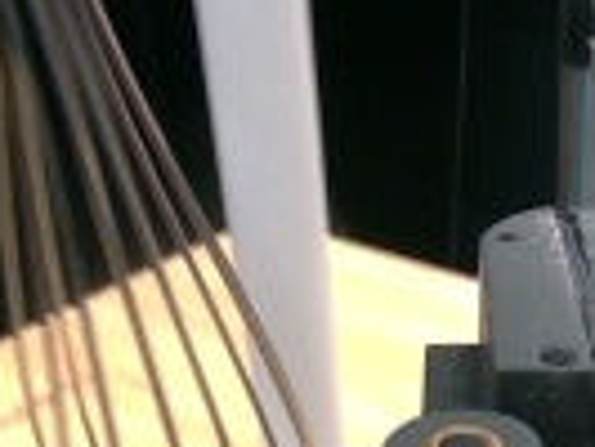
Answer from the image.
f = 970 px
Which of point (279, 181) and point (409, 91) is at the greater distance from the camera?
A) point (279, 181)
B) point (409, 91)
B
Which of the white post at (243, 105) and point (530, 346) is at the greater distance from the camera?
A) point (530, 346)
B) the white post at (243, 105)
B
Which of point (324, 324) and point (521, 426) is at the greater distance from the camera?
A) point (521, 426)
B) point (324, 324)
B
From the camera, how far is point (521, 149)?
A) 95.5 centimetres
B) 149.9 centimetres
B
what is distance of point (427, 91) to the camera
A) 335.0 centimetres
B) 221.8 centimetres
C) 97.3 centimetres
D) 146.9 centimetres
D
